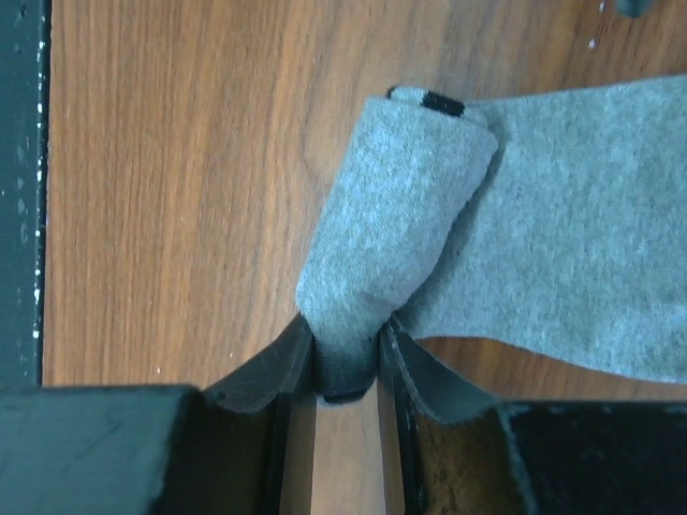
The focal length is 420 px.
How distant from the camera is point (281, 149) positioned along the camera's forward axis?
0.542ft

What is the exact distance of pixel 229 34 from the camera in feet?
0.546

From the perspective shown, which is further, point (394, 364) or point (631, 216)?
point (631, 216)

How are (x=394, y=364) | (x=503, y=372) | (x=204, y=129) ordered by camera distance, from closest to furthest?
(x=394, y=364) → (x=503, y=372) → (x=204, y=129)

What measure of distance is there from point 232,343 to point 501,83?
0.149 metres

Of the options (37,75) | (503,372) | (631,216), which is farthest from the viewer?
(37,75)

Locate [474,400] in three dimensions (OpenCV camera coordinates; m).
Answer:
(0.021, 0.023, 0.071)

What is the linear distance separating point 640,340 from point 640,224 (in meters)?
0.033

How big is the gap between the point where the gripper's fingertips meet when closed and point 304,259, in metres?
0.033

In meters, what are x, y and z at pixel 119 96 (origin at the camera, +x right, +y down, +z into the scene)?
(-0.108, -0.078, 0.193)

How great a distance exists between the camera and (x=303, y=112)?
159 mm

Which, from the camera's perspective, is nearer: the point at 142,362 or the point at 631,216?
the point at 631,216

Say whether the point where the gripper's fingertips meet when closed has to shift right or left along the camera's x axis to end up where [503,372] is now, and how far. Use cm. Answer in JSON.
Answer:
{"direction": "right", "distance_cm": 5.4}

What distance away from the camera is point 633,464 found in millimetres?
31

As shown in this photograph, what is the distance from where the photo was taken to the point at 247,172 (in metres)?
0.173

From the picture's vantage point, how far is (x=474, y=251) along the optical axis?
13.2 cm

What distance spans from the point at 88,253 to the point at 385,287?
17.8 centimetres

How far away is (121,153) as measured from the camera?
0.198 meters

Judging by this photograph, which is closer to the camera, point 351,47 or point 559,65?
point 559,65

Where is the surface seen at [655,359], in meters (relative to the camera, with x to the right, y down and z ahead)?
(0.086, 0.027, 0.119)

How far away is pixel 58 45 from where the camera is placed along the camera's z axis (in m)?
0.203

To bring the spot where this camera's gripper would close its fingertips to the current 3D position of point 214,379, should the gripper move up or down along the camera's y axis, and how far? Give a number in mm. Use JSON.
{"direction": "down", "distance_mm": 36}

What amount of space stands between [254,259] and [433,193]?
0.093 metres

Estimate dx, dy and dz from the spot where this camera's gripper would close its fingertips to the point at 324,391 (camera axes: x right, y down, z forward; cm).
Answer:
(-0.7, 1.9, -2.8)

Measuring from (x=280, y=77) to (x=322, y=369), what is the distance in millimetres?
111

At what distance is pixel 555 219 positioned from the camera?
0.124 metres

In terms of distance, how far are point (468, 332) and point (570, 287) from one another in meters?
0.034
